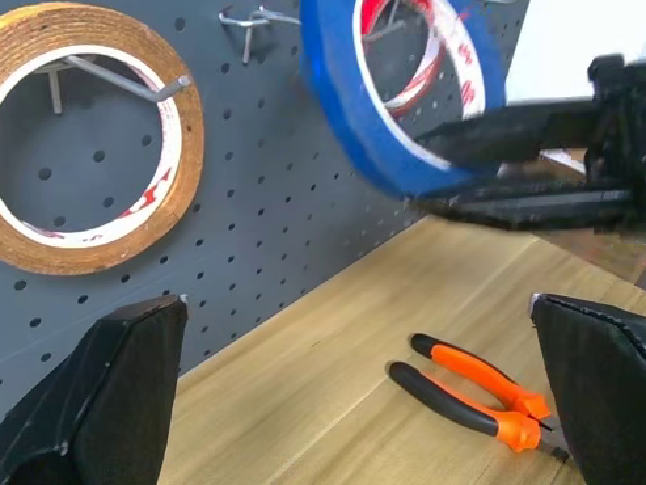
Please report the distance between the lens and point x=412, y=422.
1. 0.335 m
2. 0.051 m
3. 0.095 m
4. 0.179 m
1.
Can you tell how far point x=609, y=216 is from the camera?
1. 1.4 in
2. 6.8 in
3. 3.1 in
2.
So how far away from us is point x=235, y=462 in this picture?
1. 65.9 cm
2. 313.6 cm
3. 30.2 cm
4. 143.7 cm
3.
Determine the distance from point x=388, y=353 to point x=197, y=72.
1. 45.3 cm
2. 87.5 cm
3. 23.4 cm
3.
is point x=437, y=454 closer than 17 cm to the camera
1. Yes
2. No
2.
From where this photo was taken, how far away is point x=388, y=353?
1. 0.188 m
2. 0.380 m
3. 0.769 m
2.
